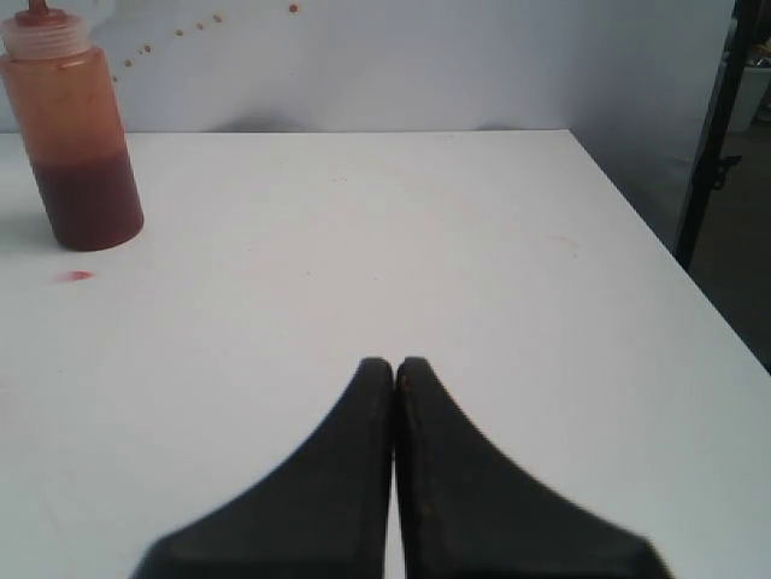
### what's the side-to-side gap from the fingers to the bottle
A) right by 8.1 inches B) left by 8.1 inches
B

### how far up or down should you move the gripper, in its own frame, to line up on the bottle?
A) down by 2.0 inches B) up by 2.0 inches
B

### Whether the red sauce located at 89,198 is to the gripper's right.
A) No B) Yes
A

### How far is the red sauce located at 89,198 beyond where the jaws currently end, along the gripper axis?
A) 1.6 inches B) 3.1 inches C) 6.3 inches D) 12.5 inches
D

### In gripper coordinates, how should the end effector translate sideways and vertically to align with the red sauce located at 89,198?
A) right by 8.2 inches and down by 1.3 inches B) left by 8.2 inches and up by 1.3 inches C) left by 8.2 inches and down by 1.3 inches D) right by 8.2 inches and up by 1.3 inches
C

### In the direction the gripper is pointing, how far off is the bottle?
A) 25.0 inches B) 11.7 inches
B

